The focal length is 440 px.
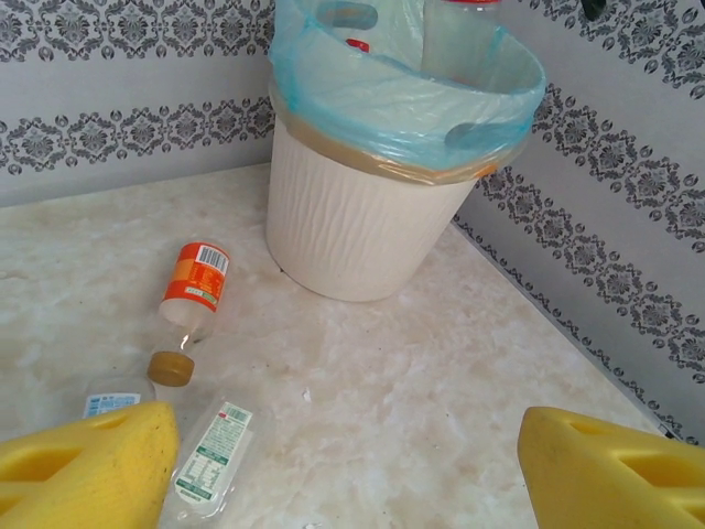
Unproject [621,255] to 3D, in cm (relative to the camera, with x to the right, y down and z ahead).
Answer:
(38.2, -1.8, 59.2)

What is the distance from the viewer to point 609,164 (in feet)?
1.879

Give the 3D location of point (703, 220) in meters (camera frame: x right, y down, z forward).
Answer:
(0.426, -0.056, 0.509)

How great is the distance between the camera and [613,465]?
66 mm

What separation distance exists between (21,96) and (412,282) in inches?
20.07

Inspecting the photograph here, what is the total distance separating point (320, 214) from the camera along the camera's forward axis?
458mm

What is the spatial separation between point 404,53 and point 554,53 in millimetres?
215

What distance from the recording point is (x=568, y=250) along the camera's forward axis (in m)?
0.651

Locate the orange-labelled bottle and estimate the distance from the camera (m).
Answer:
[195, 284], 0.442 m

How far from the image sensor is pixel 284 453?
1.346ft

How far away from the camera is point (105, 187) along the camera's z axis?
0.591 metres

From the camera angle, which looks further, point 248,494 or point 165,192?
point 165,192

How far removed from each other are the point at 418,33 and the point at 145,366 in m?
0.494

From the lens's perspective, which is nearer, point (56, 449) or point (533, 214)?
point (56, 449)

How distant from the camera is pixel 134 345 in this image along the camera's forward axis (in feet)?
1.460

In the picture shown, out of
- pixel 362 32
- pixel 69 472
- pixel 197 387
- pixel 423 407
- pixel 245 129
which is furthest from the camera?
pixel 245 129

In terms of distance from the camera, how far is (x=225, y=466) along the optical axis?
33.3 cm

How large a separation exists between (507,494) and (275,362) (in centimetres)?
27.5
